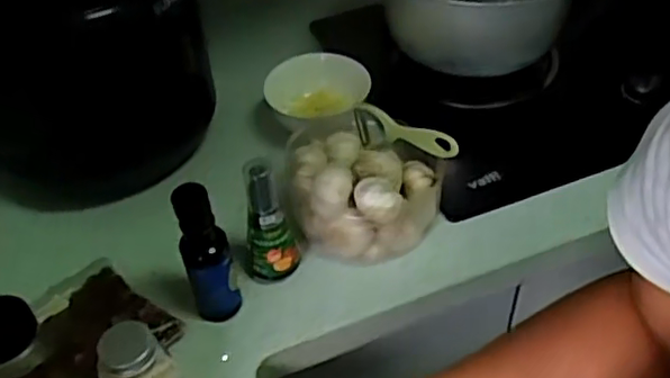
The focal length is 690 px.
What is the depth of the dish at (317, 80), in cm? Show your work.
Endpoints: (263, 94), (368, 71)
Real size ≈ 13.1 cm
Apparent size = √((368 − 263)² + (94 − 71)²) = 107 px
Depth = focal length × real size / apparent size = 690 × 13.1 / 107 = 84.5 cm
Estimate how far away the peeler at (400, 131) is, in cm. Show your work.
Endpoints: (355, 108), (459, 148)
Real size ≈ 12.1 cm
Apparent size = √((459 − 355)² + (148 − 108)²) = 111 px
Depth = focal length × real size / apparent size = 690 × 12.1 / 111 = 75.2 cm
